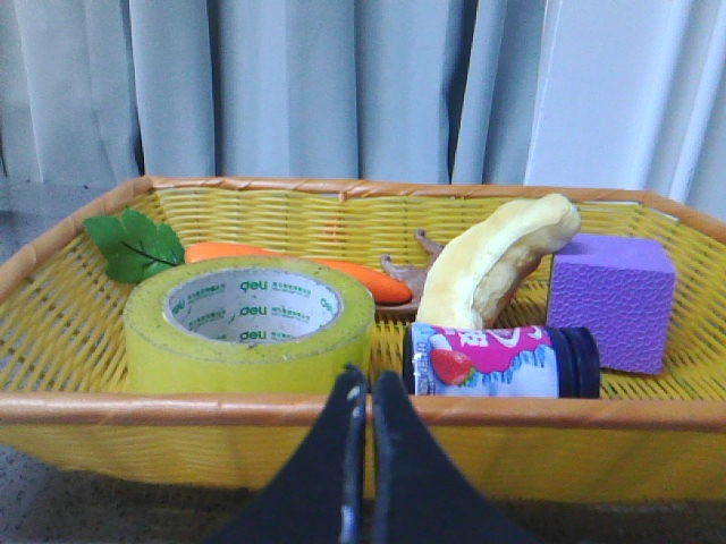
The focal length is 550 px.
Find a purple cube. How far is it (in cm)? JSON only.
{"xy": [614, 282], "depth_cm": 29.5}
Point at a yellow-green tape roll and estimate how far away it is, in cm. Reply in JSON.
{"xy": [235, 323], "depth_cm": 30.2}
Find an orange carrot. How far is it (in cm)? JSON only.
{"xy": [389, 291], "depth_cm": 35.0}
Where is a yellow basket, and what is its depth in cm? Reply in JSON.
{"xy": [647, 442], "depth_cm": 17.5}
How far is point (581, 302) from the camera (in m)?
0.303
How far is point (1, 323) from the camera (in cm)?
23.0
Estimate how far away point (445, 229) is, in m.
0.425
